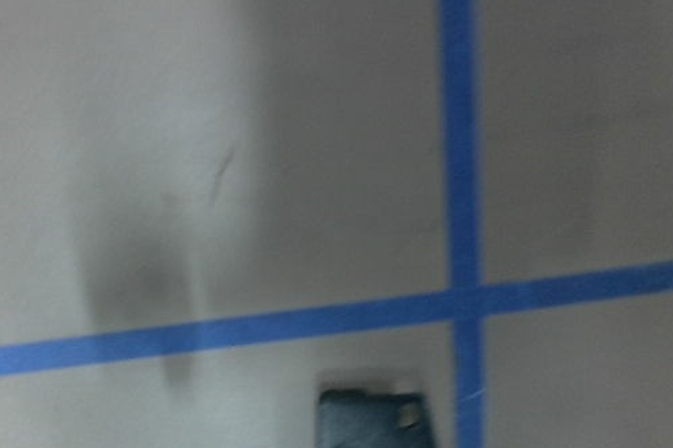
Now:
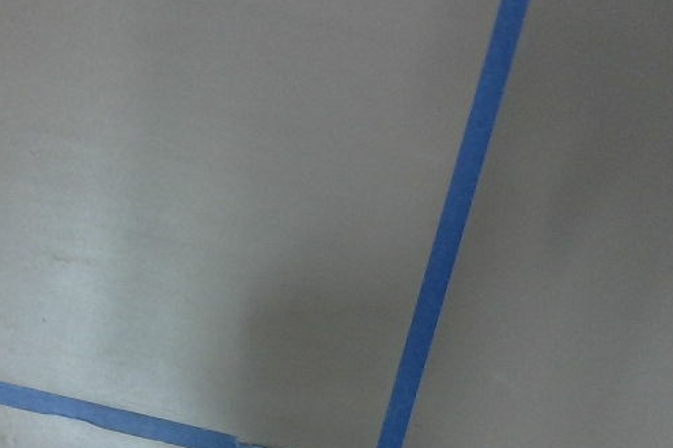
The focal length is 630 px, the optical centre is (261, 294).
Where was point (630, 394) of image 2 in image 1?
out of view
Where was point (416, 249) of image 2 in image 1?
out of view
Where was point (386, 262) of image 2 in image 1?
out of view
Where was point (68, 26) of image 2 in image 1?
out of view
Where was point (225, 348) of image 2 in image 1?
out of view
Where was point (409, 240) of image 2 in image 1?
out of view
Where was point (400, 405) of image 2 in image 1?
out of view
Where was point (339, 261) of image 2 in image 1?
out of view
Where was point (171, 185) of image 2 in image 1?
out of view
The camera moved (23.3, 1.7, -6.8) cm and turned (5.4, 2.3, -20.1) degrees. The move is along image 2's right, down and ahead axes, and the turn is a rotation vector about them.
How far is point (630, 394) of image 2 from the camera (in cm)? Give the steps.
Same point in image 1: out of view, so can't triangulate
Estimated depth ≈ 25.3 cm
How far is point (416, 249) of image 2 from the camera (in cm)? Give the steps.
Same point in image 1: out of view, so can't triangulate
Estimated depth ≈ 24.7 cm
